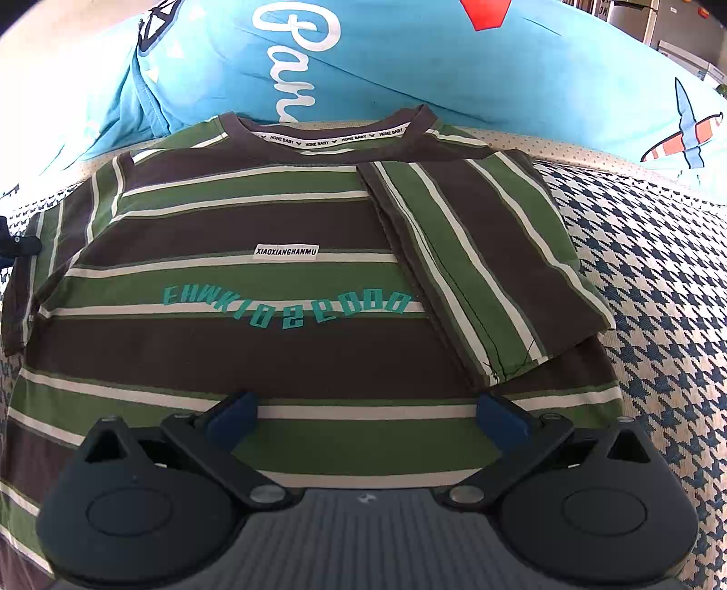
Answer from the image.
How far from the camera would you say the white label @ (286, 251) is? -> That's 19.6 cm.
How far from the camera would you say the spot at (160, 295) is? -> That's 18.1 cm.
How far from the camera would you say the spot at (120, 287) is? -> That's 18.4 cm.
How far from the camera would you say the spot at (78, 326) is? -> That's 16.9 cm.
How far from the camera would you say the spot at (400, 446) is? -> That's 14.3 cm.
